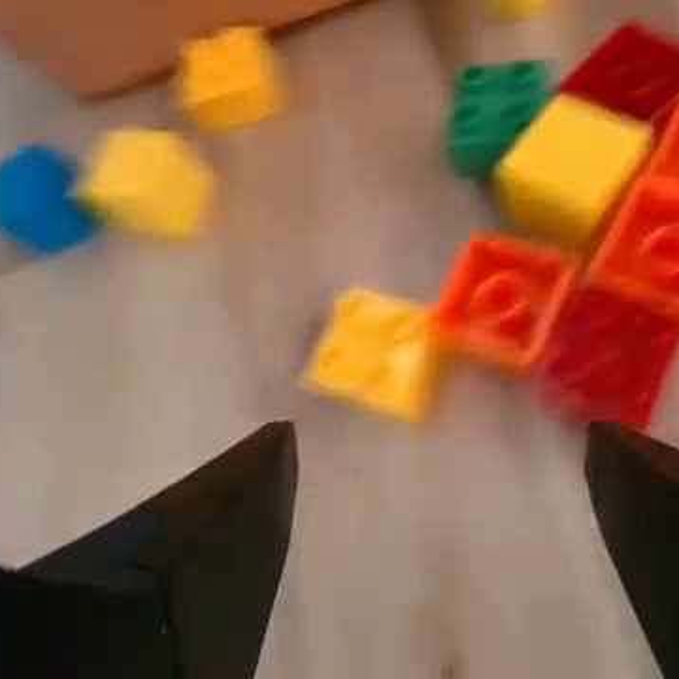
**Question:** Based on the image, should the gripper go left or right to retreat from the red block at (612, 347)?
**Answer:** left

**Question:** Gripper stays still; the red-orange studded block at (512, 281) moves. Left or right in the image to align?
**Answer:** left

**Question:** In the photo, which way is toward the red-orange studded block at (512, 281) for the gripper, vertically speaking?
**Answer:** up

